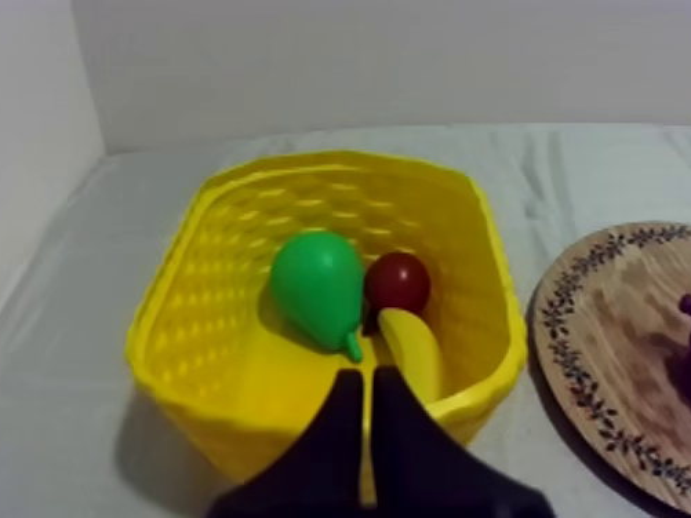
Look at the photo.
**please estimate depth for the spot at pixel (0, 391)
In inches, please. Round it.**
Roughly 15 in from the viewpoint.

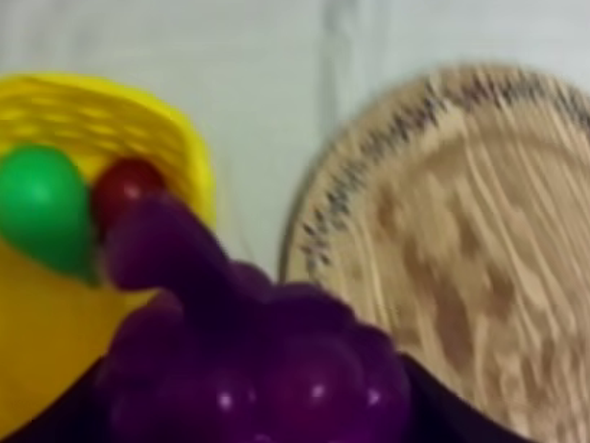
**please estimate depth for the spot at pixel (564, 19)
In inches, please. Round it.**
Roughly 17 in from the viewpoint.

